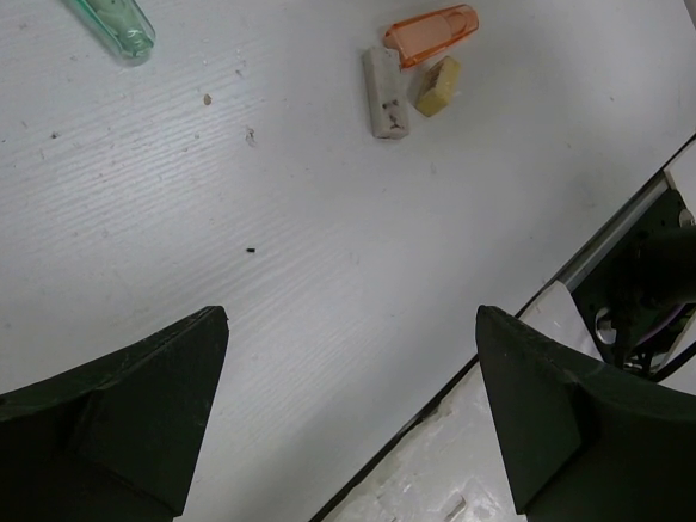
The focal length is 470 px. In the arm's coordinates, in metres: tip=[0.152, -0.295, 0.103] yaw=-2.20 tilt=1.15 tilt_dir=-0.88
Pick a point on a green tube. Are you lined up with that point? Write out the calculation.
Green tube: at (102, 7)
Where the gripper would land if lowered vertically: (257, 331)
Offset right in the image: about -0.082 m
Offset up in the image: about 0.140 m
Image right, in the arm's axes = (cos(yaw), sin(yaw)) = (cos(-2.20), sin(-2.20)) = (-0.589, -0.808)
Image up, in the arm's axes = (-sin(yaw), cos(yaw)) = (0.808, -0.589)
Move = offset right * image right + offset up * image up = -0.082 * (-0.589, -0.808) + 0.140 * (0.808, -0.589) = (0.161, -0.016) m
Target = tip + move = (0.152, -0.295) + (0.161, -0.016) = (0.313, -0.311) m
Length of the move = sqrt(0.161^2 + (-0.016)^2) = 0.162 m
Lined up (within 0.02 m)? 0.162 >= 0.02, so no
